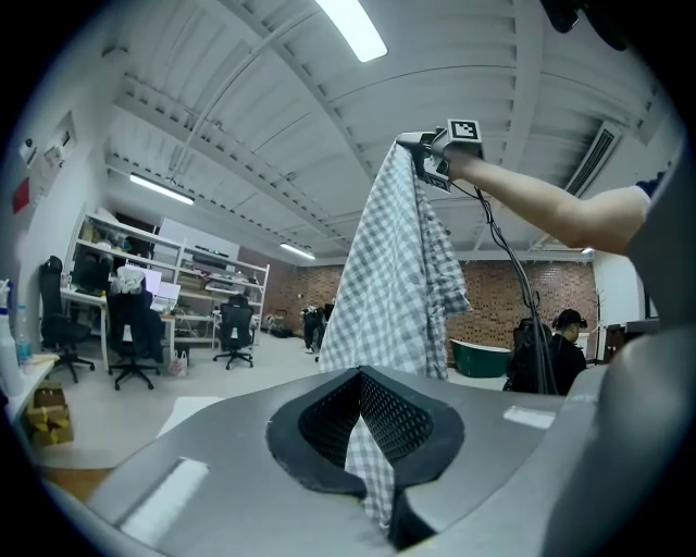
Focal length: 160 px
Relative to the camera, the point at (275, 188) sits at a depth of 2.3m.
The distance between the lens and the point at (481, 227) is 2.6m.
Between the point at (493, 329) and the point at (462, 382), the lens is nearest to the point at (462, 382).
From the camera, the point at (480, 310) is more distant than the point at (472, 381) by 0.8m.
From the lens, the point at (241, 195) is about 2.4m away.
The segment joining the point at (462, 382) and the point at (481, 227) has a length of 2.9m.
